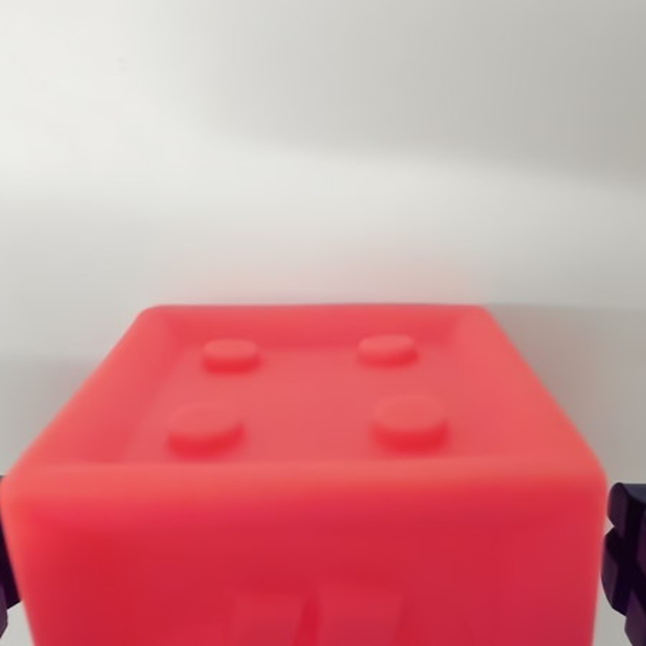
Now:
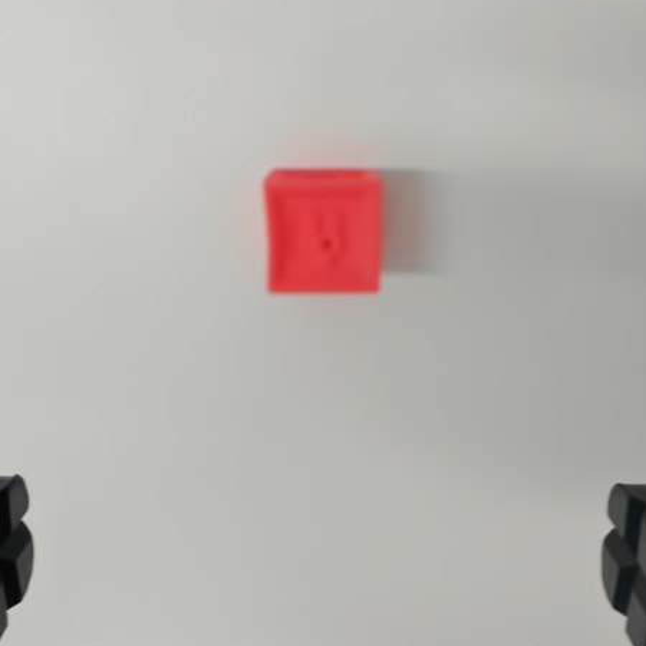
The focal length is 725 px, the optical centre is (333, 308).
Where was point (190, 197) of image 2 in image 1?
out of view
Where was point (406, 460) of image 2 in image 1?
out of view
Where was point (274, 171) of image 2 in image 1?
[153, 333]
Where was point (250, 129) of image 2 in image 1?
[64, 187]
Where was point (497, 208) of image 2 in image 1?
out of view
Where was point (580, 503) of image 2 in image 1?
out of view
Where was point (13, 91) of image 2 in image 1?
out of view
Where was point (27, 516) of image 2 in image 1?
out of view
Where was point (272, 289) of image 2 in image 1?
out of view
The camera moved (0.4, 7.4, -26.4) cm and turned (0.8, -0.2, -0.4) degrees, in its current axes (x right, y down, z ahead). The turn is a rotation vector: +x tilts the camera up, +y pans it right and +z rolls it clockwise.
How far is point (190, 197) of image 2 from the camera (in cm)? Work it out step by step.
Match in image 1: out of view, so can't triangulate
Depth ≈ 37.8 cm
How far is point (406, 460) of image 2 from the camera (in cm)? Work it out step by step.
Match in image 1: out of view, so can't triangulate
Depth ≈ 42.0 cm
